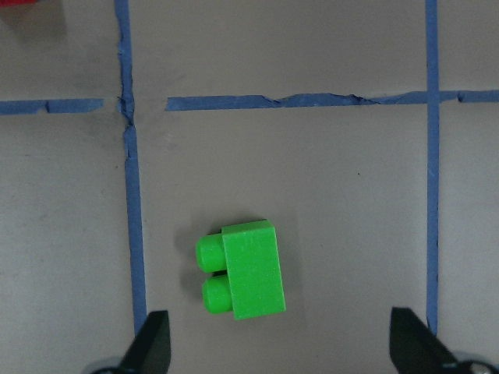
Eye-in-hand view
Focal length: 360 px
To line the gripper up with the green brick at (243, 251), it should move 1.7 centimetres to the left and 0.3 centimetres up.
The axial distance from the jaws to the green brick at (243, 251) is 9.3 centimetres.
